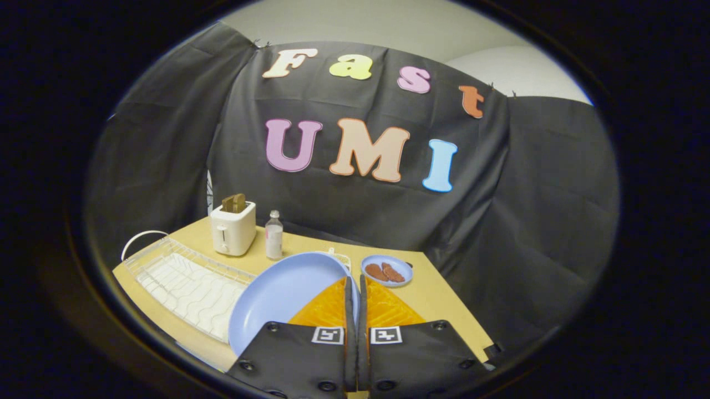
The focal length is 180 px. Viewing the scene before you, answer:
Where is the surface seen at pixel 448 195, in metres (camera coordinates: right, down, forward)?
(0.444, -0.066, 0.818)

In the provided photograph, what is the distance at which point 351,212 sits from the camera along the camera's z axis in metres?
0.864

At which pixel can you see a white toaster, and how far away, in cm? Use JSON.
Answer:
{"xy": [233, 228], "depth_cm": 46.4}

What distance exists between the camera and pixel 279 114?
2.456ft

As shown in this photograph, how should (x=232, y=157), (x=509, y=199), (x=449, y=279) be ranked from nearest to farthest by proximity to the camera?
(x=509, y=199), (x=232, y=157), (x=449, y=279)

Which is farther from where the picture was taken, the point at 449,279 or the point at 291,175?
the point at 449,279

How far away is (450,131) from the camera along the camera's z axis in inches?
30.15

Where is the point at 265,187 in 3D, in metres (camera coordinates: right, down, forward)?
(-0.471, -0.113, 0.834)

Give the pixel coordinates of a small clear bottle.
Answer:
[273, 235]

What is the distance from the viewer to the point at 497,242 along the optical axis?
0.720 metres

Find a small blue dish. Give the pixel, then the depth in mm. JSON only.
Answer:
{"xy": [387, 270], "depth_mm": 593}

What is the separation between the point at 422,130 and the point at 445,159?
199 mm

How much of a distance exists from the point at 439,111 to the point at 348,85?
480 millimetres

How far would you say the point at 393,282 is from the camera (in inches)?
20.49

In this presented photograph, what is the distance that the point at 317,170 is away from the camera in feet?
2.676

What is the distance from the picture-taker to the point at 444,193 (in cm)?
82.7

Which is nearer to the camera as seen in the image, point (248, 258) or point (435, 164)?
point (248, 258)

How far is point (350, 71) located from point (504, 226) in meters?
1.225

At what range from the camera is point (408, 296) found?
18.96 inches

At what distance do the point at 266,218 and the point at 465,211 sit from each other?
41.04 inches

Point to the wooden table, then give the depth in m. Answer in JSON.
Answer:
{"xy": [438, 299], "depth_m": 0.471}

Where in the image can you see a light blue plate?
[283, 299]

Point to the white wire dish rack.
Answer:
[183,280]
